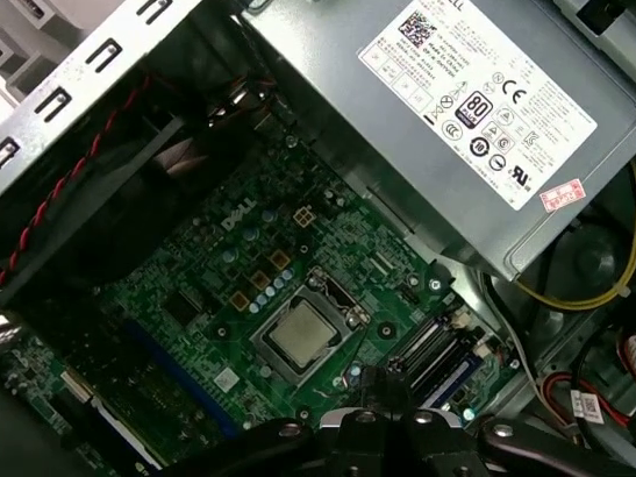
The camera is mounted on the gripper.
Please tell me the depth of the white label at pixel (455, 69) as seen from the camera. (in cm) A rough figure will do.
Looks like 16 centimetres.
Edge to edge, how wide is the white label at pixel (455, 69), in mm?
roughly 42 millimetres
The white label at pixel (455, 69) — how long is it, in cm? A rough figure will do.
About 8 centimetres, I think.
